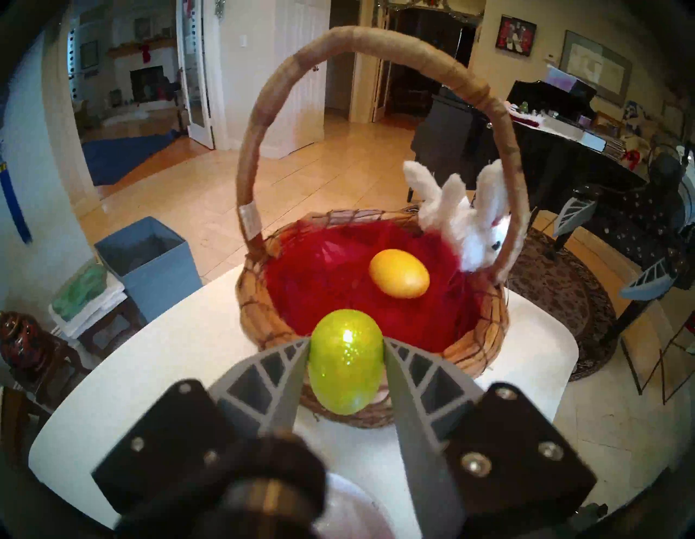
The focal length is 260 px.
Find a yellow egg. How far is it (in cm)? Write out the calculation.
Pixel: (397, 272)
Edges: (370, 262), (428, 286)
Span in the image = √((428 − 370)² + (286 − 262)²) = 63 px
Real span ≈ 5.3 cm
Distance from the camera = focal length × real span / span in the image = 260 × 5.3 / 63 = 21.9 cm
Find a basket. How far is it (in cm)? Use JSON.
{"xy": [476, 348], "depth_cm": 18.0}
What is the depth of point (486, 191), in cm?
18.5
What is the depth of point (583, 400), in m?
1.044
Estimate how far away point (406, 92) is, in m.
4.389
